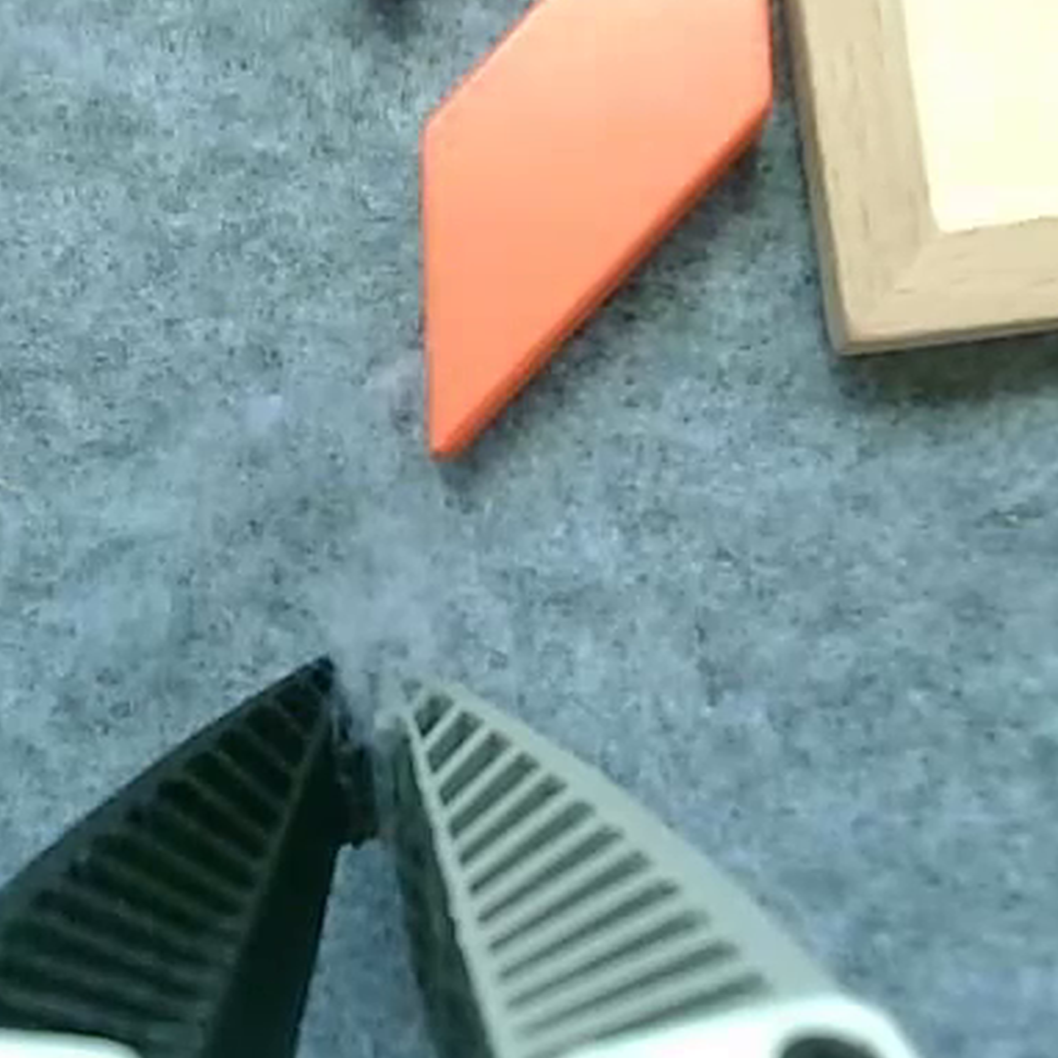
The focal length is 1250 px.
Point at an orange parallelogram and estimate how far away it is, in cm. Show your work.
Pixel: (619, 101)
Endpoints: (496, 49), (679, 218)
Span in the image = √((679 − 496)² + (218 − 49)²) = 249 px
Physical span ≈ 2.6 cm
Depth = focal length × physical span / span in the image = 1250 × 2.6 / 249 = 13.1 cm
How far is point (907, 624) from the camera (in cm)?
12.8
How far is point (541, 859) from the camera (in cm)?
9.3
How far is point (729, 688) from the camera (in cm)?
13.0
